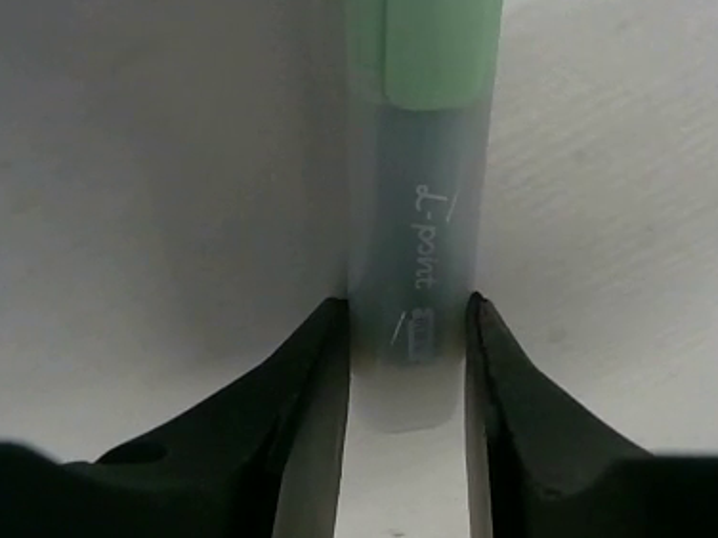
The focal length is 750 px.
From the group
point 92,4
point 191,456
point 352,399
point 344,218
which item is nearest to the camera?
point 191,456

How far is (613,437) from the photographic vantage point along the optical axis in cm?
7.8

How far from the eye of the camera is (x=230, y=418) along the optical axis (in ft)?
0.291

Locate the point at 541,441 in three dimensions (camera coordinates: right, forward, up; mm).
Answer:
(19, 78, -18)

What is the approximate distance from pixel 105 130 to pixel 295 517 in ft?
0.231

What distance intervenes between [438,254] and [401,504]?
8.0 cm

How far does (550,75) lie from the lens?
124mm

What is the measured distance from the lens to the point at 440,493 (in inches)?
7.23

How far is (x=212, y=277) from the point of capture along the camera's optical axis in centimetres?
14.2

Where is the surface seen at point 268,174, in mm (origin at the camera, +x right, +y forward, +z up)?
(-15, 131, 16)

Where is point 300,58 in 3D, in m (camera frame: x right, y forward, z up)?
(-0.009, 0.120, 0.034)

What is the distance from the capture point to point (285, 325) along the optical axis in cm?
15.0

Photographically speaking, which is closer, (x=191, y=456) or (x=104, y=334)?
(x=191, y=456)

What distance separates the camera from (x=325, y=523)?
0.116 m

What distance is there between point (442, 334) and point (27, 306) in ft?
0.249

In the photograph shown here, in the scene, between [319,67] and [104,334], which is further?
[104,334]

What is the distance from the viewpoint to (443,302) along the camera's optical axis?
138 millimetres

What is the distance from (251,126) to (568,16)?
0.182ft

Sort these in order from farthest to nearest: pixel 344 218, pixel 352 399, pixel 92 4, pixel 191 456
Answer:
pixel 352 399 → pixel 344 218 → pixel 92 4 → pixel 191 456

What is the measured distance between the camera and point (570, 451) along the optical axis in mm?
75

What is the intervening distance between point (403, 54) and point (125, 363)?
8.4cm

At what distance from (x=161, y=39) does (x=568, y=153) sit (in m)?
0.072
